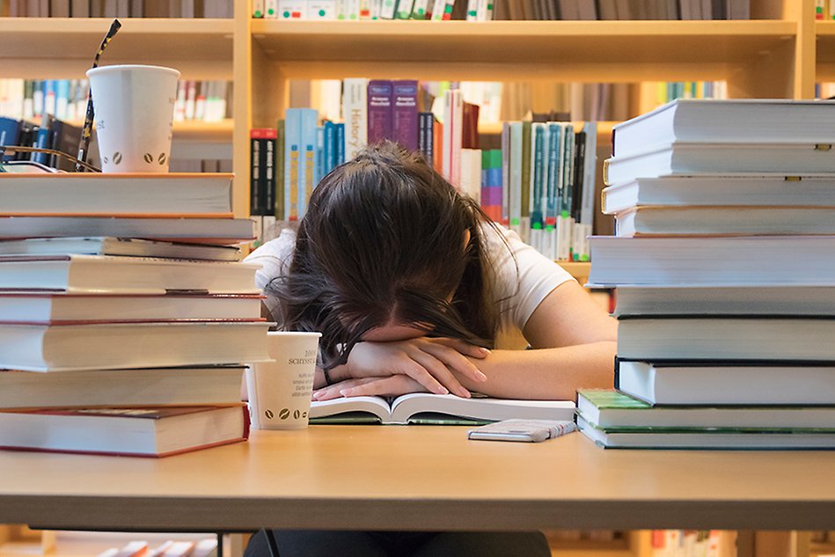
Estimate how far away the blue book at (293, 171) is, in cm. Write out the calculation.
Edges: (292, 108), (292, 221)
Actual span parallel to the image plane ≈ 26.7 cm
Apparent span = 221 - 108 = 113 px
Focal length ≈ 910 px
Depth = focal length * actual span / apparent span = 910 * 26.7 / 113 = 215.0 cm
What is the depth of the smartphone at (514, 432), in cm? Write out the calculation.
Edges: (467, 431), (574, 430)
Actual span parallel to the image plane ≈ 10.0 cm
Apparent span = sqrt((574 - 467)^2 + (431 - 430)^2) = 107 px
Depth = focal length * actual span / apparent span = 910 * 10.0 / 107 = 85.0 cm
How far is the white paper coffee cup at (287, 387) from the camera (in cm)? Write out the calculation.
Edges: (282, 331), (282, 429)
Actual span parallel to the image plane ≈ 10.1 cm
Apparent span = 429 - 331 = 98 px
Depth = focal length * actual span / apparent span = 910 * 10.1 / 98 = 93.8 cm
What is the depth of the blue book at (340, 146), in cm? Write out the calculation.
Edges: (339, 122), (340, 164)
Actual span parallel to the image plane ≈ 9.9 cm
Apparent span = sqrt((340 - 339)^2 + (164 - 122)^2) = 42 px
Depth = focal length * actual span / apparent span = 910 * 9.9 / 42 = 214.5 cm
